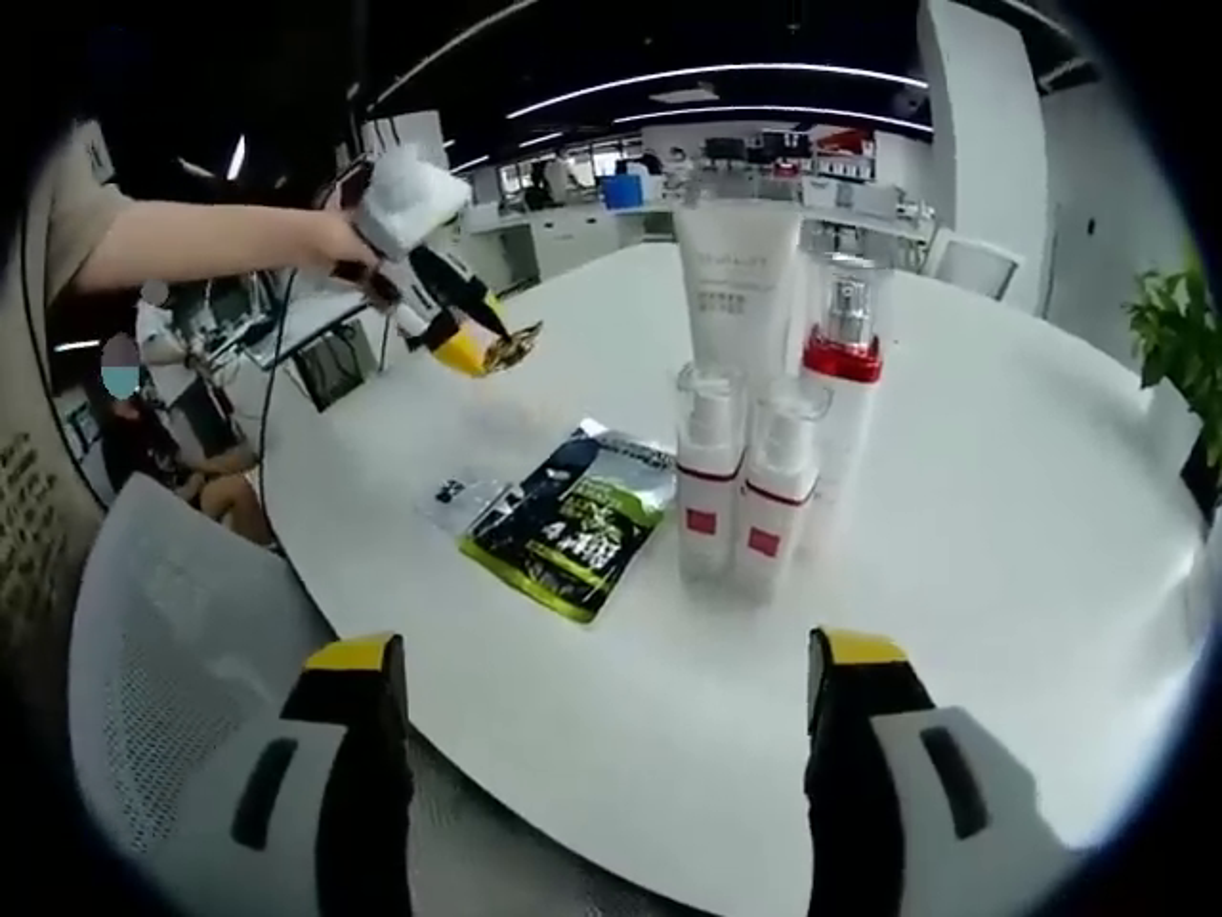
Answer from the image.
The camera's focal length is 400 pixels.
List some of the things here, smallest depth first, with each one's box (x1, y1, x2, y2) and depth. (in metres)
- red and white pump bottle: [800, 256, 884, 533]; 0.148 m
- red and white pump bottle: [735, 378, 819, 600]; 0.150 m
- white cosmetic tube: [674, 201, 802, 390]; 0.158 m
- red and white pump bottle: [676, 363, 745, 579]; 0.164 m
- blue box: [601, 176, 643, 210]; 2.491 m
- computer monitor: [705, 138, 747, 160]; 3.611 m

